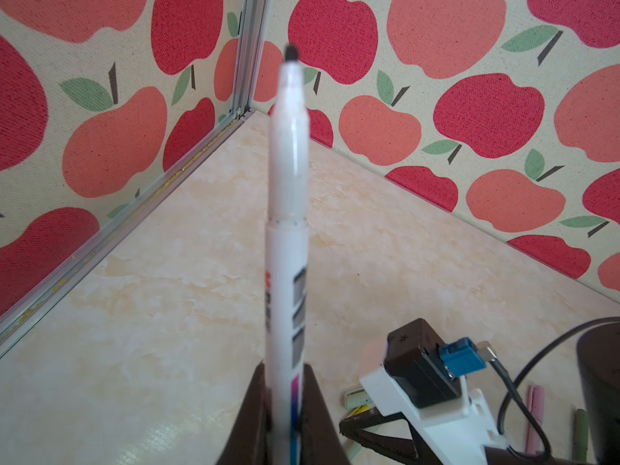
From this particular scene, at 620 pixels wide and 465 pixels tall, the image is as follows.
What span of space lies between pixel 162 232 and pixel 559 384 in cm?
68.4

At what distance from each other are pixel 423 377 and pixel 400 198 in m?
0.525

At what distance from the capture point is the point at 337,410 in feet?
1.085

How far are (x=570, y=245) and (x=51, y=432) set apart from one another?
968 millimetres

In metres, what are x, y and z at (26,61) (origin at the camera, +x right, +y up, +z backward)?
(-0.246, 0.139, -0.197)

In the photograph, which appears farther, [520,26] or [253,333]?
[520,26]

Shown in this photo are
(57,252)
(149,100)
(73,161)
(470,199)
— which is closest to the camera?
(73,161)

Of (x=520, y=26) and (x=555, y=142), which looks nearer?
(x=520, y=26)

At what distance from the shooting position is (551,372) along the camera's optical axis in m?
0.496

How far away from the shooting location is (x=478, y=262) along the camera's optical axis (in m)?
0.596

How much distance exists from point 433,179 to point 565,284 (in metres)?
0.363

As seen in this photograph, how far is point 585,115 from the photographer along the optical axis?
516 mm

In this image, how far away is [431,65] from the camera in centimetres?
52.2

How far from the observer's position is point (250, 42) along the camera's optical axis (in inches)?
21.34

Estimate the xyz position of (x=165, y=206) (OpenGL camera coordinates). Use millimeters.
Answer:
(-232, 39, -391)

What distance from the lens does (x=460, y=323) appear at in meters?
0.483

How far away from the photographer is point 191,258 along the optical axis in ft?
1.191

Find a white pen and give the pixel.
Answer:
(286,181)
